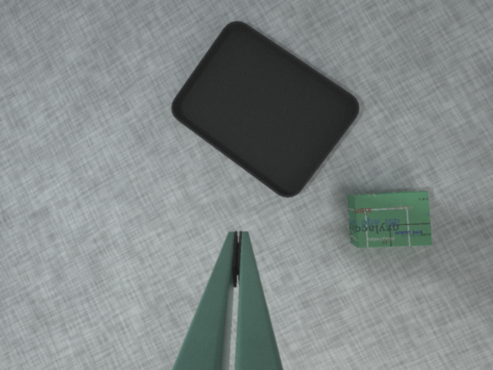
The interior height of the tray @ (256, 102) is 14 millimeters.
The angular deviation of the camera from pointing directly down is 6°.
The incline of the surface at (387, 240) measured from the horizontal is 0°.
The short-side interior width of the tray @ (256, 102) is 139 millimeters.
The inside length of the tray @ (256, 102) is 189 millimeters.
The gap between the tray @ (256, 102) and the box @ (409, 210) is 49 millimeters.
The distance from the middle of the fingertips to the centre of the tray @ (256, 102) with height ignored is 130 millimeters.
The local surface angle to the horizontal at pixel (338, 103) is 0°.
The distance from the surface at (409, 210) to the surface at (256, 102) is 216 millimeters.
